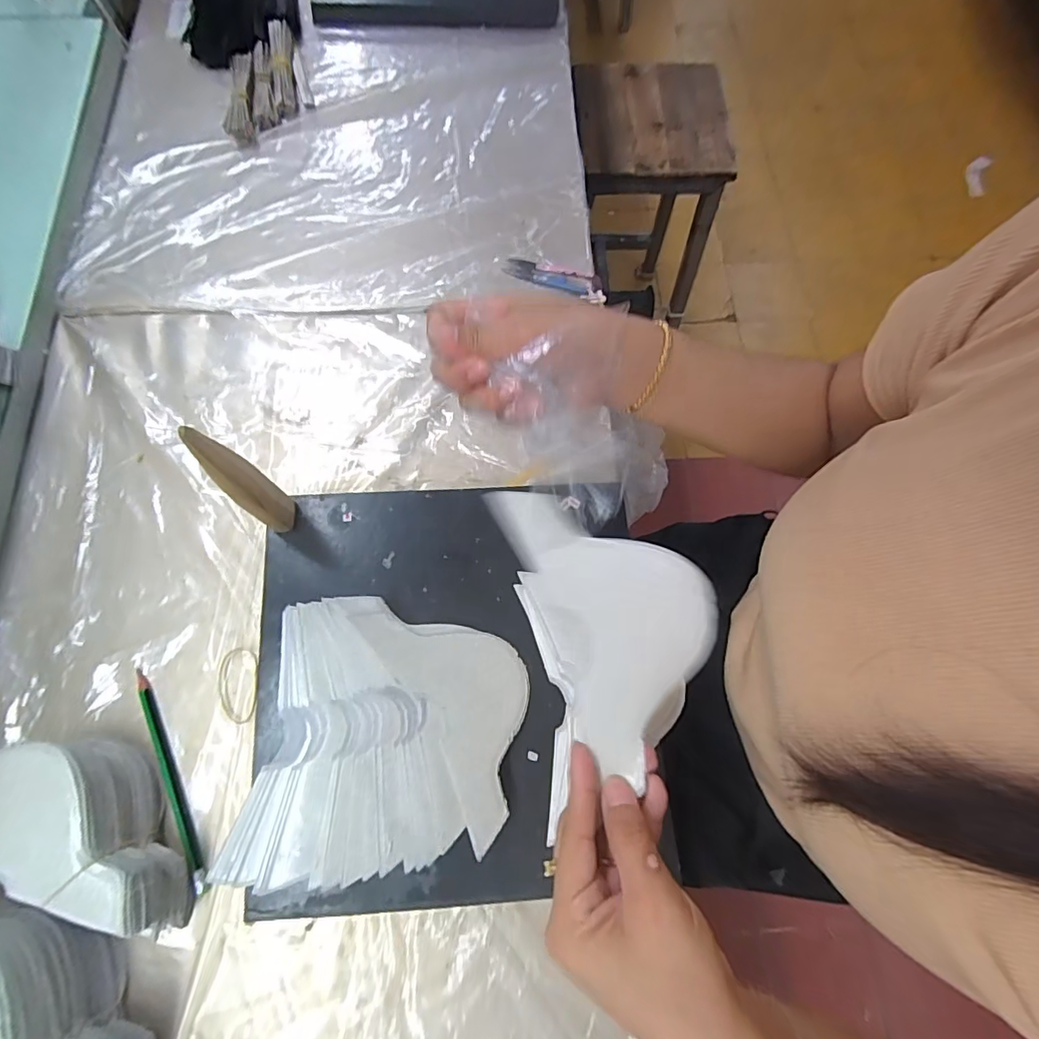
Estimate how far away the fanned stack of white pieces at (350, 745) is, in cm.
35.9
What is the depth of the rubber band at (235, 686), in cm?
40.1
